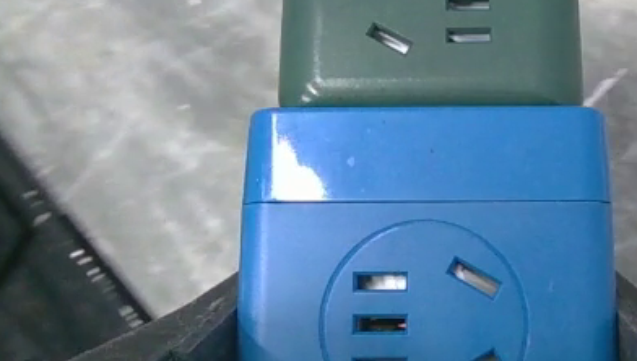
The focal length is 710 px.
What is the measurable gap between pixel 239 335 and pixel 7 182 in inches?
11.31

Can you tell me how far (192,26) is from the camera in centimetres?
31.4

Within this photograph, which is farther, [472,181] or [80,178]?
[80,178]

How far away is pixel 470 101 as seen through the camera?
118 millimetres

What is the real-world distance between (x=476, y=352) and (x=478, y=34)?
55 mm

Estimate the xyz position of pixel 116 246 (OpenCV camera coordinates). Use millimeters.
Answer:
(-89, 30, 346)

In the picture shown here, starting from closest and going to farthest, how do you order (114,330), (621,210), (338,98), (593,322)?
(593,322)
(338,98)
(621,210)
(114,330)

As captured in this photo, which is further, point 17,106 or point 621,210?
point 17,106

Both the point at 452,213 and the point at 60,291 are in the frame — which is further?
the point at 60,291

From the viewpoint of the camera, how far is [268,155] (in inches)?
4.55

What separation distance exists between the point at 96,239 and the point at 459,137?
10.72 inches

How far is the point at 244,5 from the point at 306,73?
0.185m

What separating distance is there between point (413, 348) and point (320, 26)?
58 mm

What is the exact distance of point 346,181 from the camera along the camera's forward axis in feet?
0.365

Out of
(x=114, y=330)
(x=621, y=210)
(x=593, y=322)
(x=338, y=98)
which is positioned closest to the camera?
(x=593, y=322)

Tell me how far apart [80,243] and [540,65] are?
11.17 inches

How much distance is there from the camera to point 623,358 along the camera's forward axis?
98 mm

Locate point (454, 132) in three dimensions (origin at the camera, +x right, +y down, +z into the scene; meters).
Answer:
(0.022, -0.008, 0.110)

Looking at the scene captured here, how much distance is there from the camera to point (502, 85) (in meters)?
0.117

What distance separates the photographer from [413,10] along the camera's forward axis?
0.406 feet

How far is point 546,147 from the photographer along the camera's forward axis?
0.107 meters

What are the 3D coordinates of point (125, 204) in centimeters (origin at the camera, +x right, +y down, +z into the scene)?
(-8.4, 1.1, 34.1)

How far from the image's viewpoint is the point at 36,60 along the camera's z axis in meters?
0.359
